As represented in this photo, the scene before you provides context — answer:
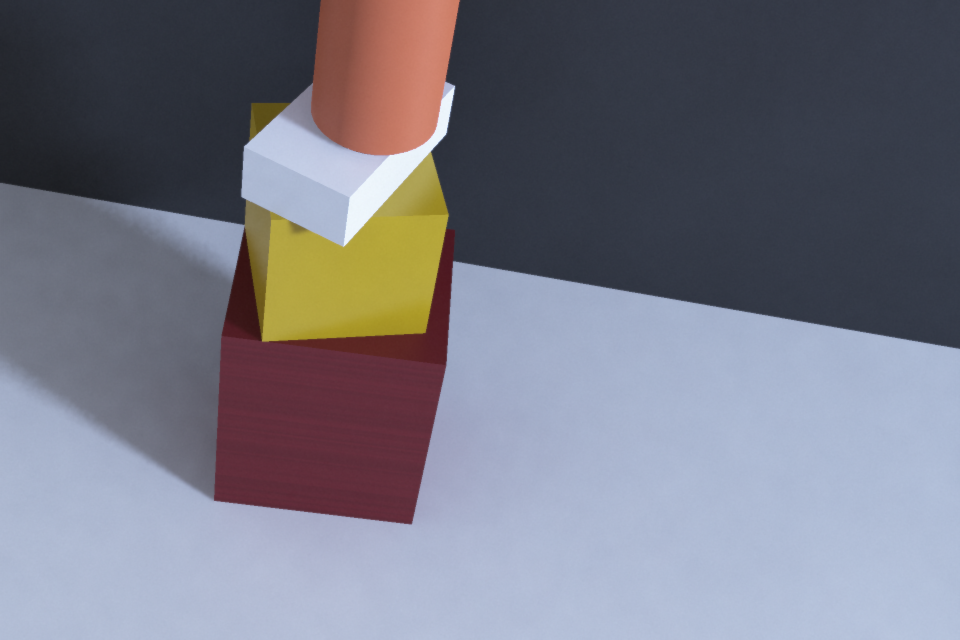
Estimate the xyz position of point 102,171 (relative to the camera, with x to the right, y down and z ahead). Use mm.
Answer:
(-150, -59, 577)

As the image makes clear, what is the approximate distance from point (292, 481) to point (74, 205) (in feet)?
0.56

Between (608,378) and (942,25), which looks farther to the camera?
(608,378)

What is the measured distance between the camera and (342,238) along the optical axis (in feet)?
1.30

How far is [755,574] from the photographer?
20.23 inches

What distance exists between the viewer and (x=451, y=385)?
1.808ft

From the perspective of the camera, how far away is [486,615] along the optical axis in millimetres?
485

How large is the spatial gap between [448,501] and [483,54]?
0.527ft

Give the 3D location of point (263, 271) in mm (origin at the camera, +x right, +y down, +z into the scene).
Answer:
(-64, -14, 426)

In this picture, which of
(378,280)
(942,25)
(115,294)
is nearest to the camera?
(378,280)

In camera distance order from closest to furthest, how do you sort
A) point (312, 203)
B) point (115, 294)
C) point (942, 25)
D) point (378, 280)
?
1. point (312, 203)
2. point (378, 280)
3. point (942, 25)
4. point (115, 294)

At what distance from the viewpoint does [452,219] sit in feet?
1.91

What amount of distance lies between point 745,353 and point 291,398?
21.2 centimetres

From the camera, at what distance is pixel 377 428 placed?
0.47 m

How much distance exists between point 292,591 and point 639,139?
0.21 m

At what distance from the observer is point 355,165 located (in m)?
0.40

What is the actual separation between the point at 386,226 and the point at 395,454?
95 mm

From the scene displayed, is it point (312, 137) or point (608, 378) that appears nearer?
point (312, 137)

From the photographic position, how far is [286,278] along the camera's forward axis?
0.42m

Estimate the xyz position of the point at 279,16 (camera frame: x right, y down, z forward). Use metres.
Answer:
(-0.072, -0.108, 0.517)

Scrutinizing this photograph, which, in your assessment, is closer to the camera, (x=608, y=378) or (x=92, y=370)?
(x=92, y=370)

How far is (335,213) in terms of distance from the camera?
392 millimetres

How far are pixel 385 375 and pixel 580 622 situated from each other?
0.11 m
